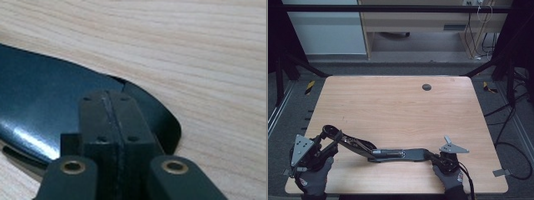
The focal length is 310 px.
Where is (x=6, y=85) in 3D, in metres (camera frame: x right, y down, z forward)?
(-0.058, -0.007, 0.137)

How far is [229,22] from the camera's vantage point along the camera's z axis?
0.163m

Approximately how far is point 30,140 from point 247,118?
0.085 m

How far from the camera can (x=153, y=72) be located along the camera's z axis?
0.492ft

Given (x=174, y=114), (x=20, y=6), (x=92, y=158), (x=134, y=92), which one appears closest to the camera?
(x=92, y=158)

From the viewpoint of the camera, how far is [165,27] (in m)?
0.167

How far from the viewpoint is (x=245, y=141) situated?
0.124m

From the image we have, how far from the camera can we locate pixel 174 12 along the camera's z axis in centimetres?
17.3

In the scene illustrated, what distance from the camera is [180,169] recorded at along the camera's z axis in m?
0.068

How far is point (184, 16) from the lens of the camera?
17.0 cm

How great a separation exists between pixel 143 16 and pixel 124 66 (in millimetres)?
37

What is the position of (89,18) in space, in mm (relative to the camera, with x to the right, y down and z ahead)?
(-26, -48, 182)

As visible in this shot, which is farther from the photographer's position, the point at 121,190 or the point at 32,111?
the point at 32,111

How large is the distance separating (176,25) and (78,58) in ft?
0.175

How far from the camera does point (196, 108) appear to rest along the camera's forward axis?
0.135 m

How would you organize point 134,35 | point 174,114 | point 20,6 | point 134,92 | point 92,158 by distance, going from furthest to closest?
point 20,6 > point 134,35 > point 174,114 > point 134,92 > point 92,158

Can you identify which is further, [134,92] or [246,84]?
[246,84]

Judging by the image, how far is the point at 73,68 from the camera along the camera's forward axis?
0.455ft

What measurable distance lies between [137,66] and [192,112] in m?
0.036

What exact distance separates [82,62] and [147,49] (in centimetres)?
3.3

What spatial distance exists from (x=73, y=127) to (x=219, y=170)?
2.14 inches

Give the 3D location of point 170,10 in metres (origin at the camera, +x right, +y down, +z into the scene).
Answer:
(0.019, -0.048, 0.175)

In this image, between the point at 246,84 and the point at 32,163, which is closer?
the point at 32,163
